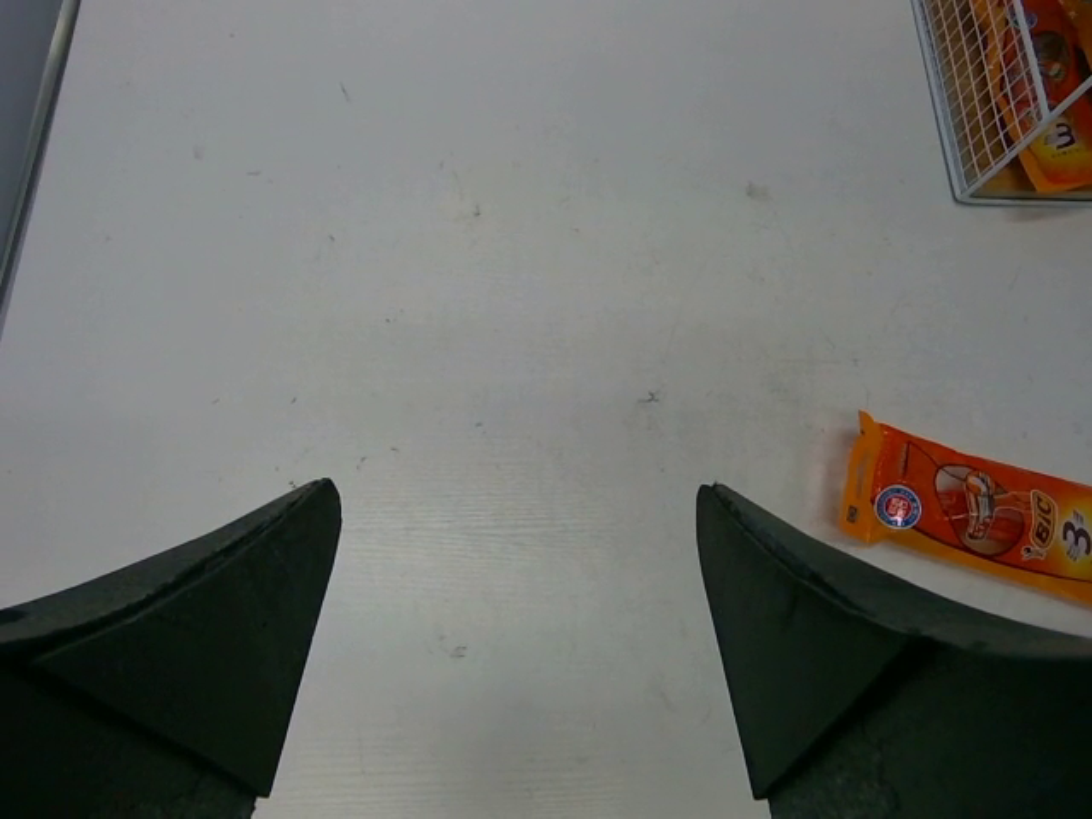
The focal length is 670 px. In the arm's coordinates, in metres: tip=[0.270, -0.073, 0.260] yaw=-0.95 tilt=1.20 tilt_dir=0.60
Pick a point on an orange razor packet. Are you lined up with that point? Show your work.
Orange razor packet: pixel (1007, 521)
Going straight down, the gripper lands at: (508, 580)
Gap right in the picture: about 0.285 m
Gap up in the picture: about 0.036 m
Picture right, in the arm's axes = (cos(yaw), sin(yaw)) = (cos(-0.95), sin(-0.95)) = (0.582, -0.813)
Picture up, in the arm's axes = (-sin(yaw), cos(yaw)) = (0.813, 0.582)
Move = gap right * picture right + gap up * picture up = 0.285 * (0.582, -0.813) + 0.036 * (0.813, 0.582) = (0.195, -0.211) m
New position = tip + move = (0.270, -0.073) + (0.195, -0.211) = (0.465, -0.284) m
Distance to move = sqrt(0.195^2 + (-0.211)^2) = 0.287 m
Lined up (within 0.02 m)? 0.287 >= 0.02, so no
